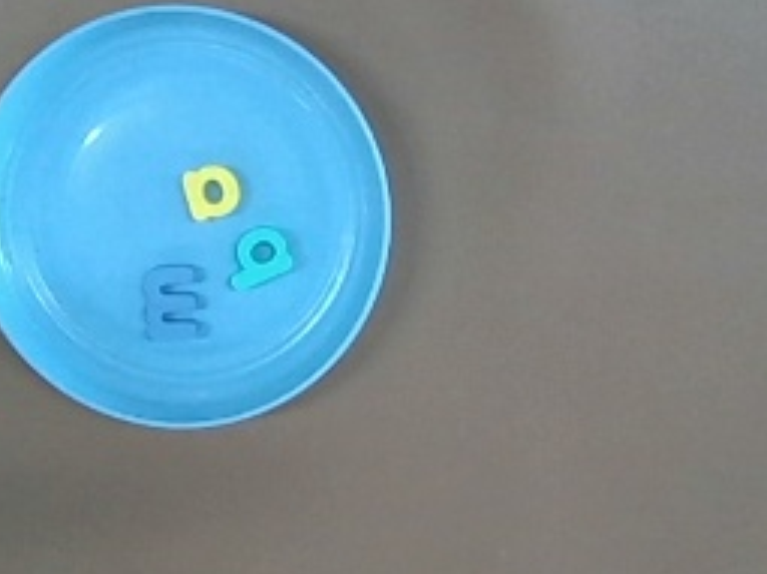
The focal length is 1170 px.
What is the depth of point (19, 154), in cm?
54.7
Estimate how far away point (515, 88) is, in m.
0.553
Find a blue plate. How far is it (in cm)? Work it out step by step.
Location: (178, 187)
Edges: (178, 7), (178, 428)
Span in pixels = 428 − 7 = 421 px
Actual span ≈ 19.8 cm
Depth = focal length × actual span / span in pixels = 1170 × 19.8 / 421 = 55.0 cm
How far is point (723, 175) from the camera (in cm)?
55.7
